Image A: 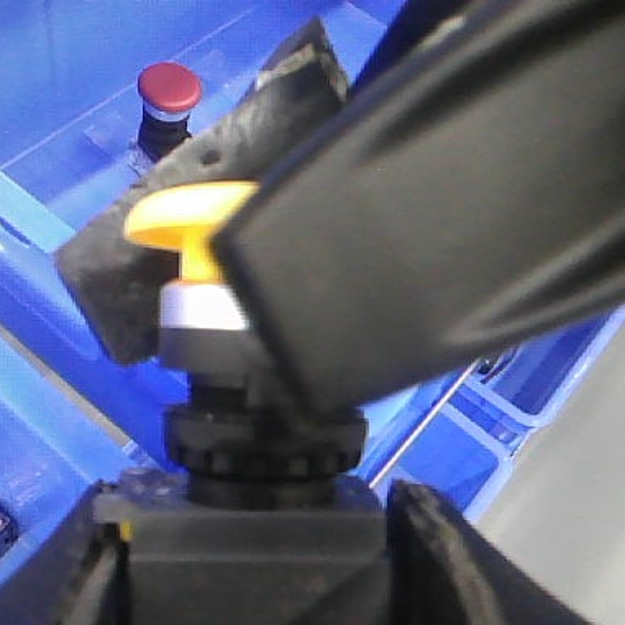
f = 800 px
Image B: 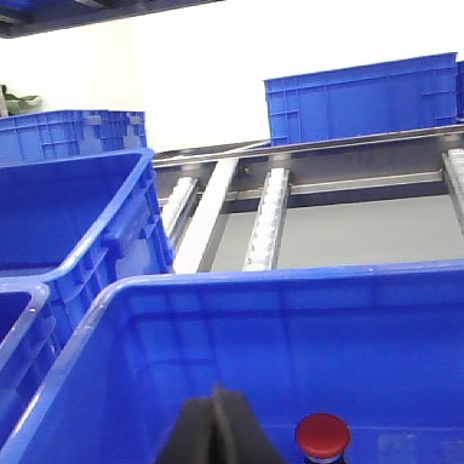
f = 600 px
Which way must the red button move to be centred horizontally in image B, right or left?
left
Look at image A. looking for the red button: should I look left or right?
left
